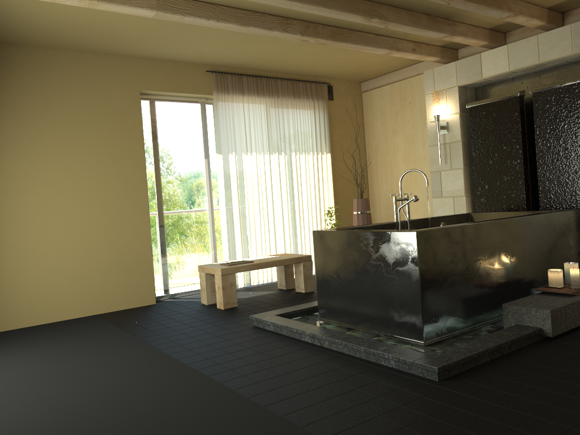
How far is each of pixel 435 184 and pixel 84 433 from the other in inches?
185

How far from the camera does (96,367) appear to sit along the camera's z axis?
10.8ft

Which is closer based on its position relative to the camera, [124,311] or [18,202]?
[18,202]

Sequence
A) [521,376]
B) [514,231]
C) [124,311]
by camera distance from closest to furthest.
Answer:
[521,376] < [514,231] < [124,311]

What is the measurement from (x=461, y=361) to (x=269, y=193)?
12.8ft

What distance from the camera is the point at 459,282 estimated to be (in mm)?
3382

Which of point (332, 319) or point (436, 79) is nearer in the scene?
point (332, 319)

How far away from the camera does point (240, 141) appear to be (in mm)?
6063

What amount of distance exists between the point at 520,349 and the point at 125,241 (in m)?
3.87

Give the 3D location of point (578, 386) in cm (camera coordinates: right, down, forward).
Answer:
(139, 85, 243)

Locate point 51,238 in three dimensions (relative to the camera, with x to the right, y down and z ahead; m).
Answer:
(-2.31, 0.27, 4.87)

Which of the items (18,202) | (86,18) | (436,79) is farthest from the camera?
(436,79)

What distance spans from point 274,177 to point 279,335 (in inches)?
114

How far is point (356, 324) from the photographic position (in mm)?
3667

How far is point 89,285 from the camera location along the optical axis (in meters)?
5.05

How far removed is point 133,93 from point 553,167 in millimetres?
4312

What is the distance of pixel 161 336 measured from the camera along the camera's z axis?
4003 mm

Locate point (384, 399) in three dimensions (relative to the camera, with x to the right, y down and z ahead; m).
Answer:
(0.46, 0.92, 2.44)

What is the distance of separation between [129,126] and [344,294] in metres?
3.04

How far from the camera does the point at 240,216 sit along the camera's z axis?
603 centimetres

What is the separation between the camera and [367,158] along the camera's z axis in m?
7.30

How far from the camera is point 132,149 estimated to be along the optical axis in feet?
17.5

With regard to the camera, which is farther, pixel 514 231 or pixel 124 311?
pixel 124 311
